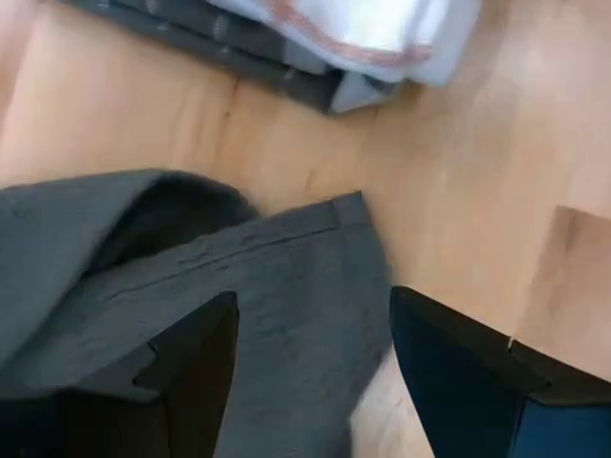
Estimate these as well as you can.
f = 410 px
What's the range from the camera to point column 484, row 261? Answer in centimeters. Digits only.
18.7
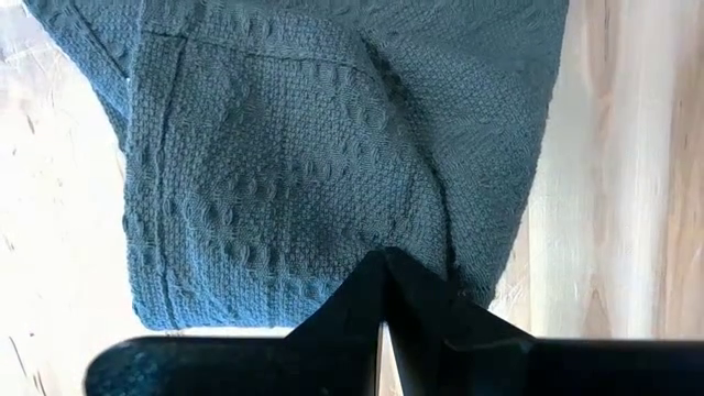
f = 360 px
What's the range from the camera to point column 135, row 200? Answer in centimeters. Digits only.
10.7
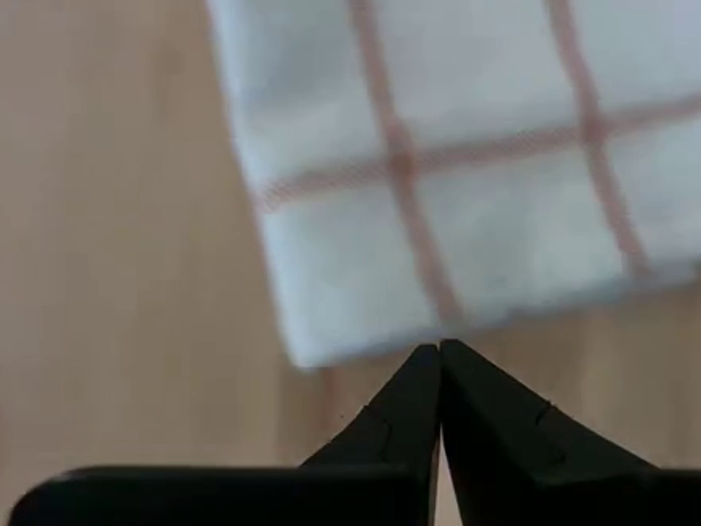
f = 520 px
What's the range from the camera to point column 218, row 380? Answer in centimeters. Digits only.
14.8
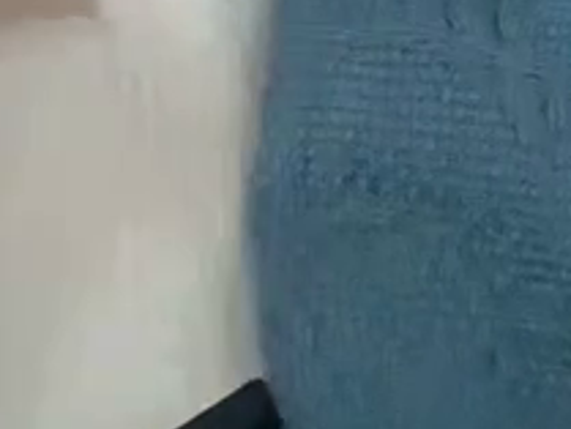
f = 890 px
What's the range from the camera to point column 249, row 266? Answer in centimeters. Digits only.
11.0
